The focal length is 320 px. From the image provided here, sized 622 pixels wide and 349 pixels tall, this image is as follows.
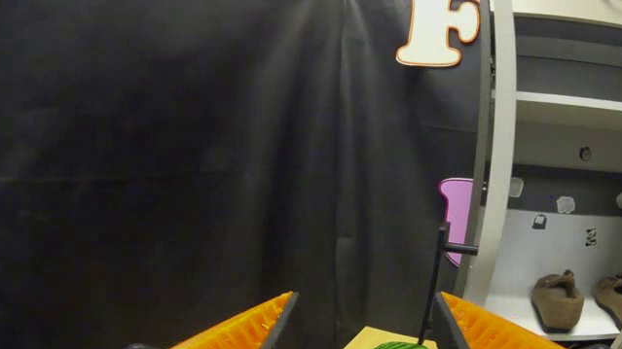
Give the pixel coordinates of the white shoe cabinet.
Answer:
(593, 117)

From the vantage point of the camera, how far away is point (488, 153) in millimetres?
412

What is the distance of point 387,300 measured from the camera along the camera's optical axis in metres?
0.923

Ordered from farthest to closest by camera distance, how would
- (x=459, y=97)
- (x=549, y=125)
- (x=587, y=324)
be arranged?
1. (x=459, y=97)
2. (x=549, y=125)
3. (x=587, y=324)

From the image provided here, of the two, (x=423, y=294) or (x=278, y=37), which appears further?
(x=423, y=294)

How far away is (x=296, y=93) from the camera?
71.1 cm

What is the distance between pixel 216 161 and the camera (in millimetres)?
528

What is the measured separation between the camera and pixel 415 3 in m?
0.757

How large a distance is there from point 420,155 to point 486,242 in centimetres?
65.9

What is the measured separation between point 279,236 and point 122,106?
44.9 cm

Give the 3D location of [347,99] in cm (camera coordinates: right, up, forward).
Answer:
(10.4, 24.8, 87.8)

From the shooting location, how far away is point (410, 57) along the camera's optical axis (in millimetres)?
783

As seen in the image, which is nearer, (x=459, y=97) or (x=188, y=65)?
(x=188, y=65)

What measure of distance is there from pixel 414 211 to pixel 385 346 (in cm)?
43.9

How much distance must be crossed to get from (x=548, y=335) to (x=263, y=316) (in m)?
0.536

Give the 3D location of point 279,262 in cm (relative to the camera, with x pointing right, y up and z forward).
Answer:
(-7.6, -22.6, 67.7)

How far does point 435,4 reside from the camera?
2.377 ft

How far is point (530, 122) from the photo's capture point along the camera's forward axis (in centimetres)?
56.1
